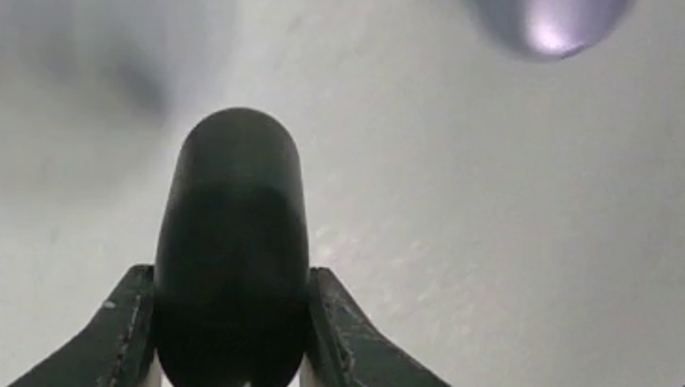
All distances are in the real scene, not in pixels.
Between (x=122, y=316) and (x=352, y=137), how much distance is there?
0.357 ft

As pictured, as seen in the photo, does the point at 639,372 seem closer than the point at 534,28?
No

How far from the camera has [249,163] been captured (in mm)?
139

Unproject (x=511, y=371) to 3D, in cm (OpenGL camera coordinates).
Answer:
(6.9, -7.4, -34.5)

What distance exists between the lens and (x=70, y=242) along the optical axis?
17.1cm

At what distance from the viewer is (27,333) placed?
17.8cm

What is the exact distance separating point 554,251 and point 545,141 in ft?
0.198

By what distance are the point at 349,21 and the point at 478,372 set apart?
0.186 m

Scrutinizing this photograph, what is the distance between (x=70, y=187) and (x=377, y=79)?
8.1cm

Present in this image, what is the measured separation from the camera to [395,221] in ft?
0.786

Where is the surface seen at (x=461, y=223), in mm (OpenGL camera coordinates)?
(36, -9, -261)

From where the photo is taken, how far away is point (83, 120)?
0.517ft

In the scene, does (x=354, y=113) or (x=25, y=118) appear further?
(x=354, y=113)

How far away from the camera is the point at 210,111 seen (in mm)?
176

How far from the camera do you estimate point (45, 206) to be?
163mm

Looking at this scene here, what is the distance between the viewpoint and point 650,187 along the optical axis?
12.87 inches

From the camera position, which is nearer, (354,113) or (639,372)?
(354,113)

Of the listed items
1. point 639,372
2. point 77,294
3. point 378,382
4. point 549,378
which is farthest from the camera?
point 639,372

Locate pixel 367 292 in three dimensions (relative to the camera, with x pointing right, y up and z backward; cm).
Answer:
(0.7, -3.0, -25.0)

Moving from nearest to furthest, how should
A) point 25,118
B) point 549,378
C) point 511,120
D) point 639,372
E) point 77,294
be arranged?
1. point 25,118
2. point 77,294
3. point 511,120
4. point 549,378
5. point 639,372

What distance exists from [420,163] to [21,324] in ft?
0.380

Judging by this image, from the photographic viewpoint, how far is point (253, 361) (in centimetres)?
11.5

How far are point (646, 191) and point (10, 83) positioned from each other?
256mm
